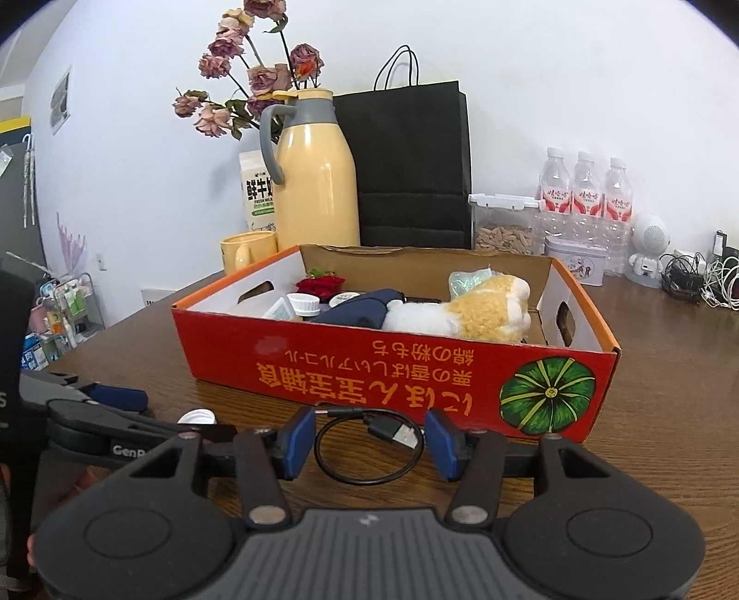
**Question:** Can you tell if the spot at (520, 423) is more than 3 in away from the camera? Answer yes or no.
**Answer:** Yes.

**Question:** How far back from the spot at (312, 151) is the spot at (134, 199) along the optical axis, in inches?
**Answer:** Around 21.2 in.

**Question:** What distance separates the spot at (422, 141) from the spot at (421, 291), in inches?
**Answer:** Around 11.4 in.

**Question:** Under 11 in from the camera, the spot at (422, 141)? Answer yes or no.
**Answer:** No.

